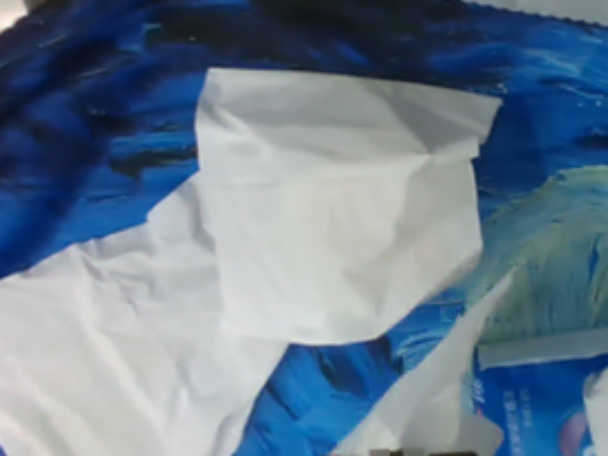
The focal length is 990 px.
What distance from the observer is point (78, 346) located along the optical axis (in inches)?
19.20

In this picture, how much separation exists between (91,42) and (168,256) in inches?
4.06

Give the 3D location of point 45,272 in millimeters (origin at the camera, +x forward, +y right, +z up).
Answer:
(484, -120, -20)

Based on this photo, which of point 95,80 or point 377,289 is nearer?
point 377,289

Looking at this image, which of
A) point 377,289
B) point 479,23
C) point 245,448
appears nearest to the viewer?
point 377,289

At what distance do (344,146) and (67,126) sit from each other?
14.2cm

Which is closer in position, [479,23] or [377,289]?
[377,289]

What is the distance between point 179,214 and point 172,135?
0.037 m

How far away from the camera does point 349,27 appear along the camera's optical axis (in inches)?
18.35

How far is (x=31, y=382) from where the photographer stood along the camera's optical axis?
1.619 ft

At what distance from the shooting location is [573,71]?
1.521 feet

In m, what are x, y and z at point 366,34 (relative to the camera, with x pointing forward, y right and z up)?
(0.467, 0.029, 0.092)

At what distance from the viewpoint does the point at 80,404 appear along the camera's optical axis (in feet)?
1.618

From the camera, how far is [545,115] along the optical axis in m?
0.466

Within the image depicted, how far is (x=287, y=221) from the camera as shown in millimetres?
427

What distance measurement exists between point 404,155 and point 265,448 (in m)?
0.174

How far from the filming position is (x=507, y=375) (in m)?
0.439

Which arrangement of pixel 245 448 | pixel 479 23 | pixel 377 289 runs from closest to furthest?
pixel 377 289 < pixel 479 23 < pixel 245 448

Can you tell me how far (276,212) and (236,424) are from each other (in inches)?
4.62

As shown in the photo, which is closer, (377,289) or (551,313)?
(377,289)

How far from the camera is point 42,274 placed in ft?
1.589

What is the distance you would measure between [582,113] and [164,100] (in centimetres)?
19.9

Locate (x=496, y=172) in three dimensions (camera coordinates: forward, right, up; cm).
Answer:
(47.0, 9.2, 2.6)
